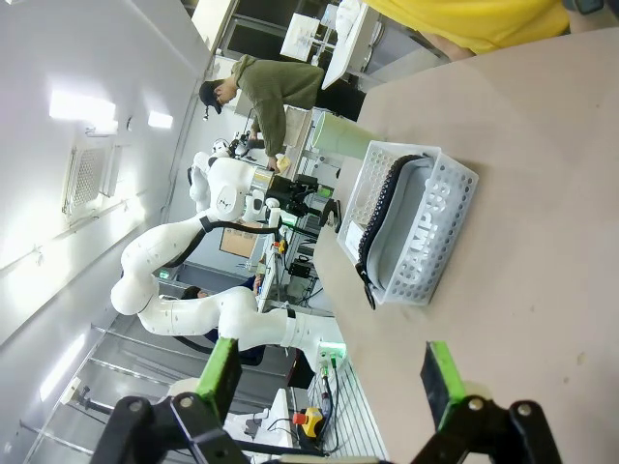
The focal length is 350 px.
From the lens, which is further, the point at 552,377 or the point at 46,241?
the point at 46,241

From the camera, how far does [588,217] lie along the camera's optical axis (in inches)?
9.29

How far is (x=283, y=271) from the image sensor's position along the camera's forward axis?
2367 millimetres

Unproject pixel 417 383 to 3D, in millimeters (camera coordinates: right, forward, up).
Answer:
(143, 426, -193)

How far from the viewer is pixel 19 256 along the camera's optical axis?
66.90 inches

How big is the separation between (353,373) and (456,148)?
0.642 m

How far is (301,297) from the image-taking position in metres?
2.499

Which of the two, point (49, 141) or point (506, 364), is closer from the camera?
point (506, 364)

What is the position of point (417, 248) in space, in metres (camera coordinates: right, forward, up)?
(0.133, 0.420, -0.012)

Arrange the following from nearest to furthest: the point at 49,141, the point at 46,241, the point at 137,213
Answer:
the point at 49,141
the point at 46,241
the point at 137,213

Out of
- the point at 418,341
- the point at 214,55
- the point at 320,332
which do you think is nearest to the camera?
the point at 418,341

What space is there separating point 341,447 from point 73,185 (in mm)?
2502

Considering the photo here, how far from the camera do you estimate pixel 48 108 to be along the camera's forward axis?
1.638 metres

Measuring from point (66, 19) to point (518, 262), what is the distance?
245.1 centimetres

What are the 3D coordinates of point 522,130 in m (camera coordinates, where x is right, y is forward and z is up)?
(0.247, 0.341, 0.127)

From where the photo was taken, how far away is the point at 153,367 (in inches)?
110.76

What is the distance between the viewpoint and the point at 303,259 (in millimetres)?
2403

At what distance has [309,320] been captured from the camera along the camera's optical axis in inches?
39.85

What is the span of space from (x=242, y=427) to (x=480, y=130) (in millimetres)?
1310

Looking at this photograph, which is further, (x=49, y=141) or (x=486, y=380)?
(x=49, y=141)

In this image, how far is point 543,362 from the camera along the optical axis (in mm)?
247

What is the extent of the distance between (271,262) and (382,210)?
202.6cm

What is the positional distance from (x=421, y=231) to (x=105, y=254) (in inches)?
138.79
